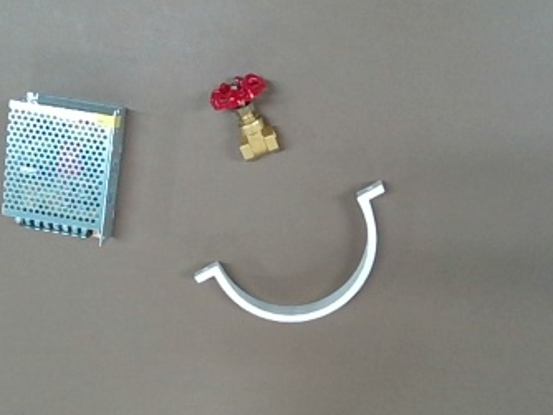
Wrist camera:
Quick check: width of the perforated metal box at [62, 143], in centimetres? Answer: 10.7cm
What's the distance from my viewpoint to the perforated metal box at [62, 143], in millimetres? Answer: 591mm
